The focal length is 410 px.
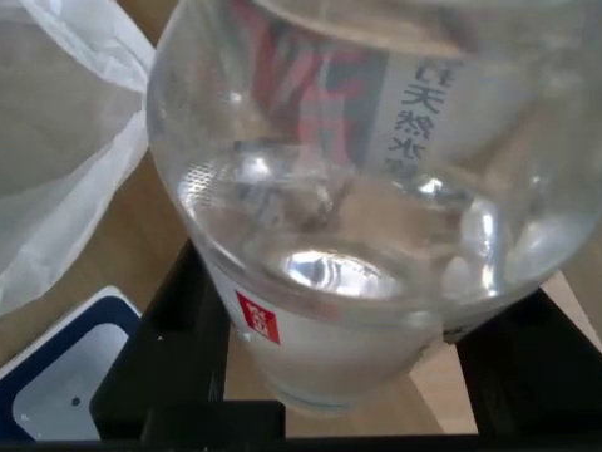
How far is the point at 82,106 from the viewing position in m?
0.334

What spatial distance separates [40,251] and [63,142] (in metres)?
0.122

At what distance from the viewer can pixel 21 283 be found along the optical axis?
0.209 m

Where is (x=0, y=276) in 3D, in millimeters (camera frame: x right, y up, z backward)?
(-152, -26, -204)

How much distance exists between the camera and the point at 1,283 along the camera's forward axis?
20.2 cm

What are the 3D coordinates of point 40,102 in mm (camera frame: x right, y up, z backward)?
(-203, 97, -314)

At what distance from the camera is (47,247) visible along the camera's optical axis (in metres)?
0.238

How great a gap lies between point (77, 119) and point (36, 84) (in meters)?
0.038

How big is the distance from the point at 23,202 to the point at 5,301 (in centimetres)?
11.0

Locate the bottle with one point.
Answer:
[399,188]

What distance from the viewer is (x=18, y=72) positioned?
1.014ft

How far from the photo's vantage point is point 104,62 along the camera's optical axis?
353 millimetres

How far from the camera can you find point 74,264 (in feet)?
0.951

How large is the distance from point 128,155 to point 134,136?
0.68 inches

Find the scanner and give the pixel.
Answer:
(45, 384)

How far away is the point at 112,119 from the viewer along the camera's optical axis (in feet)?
1.135
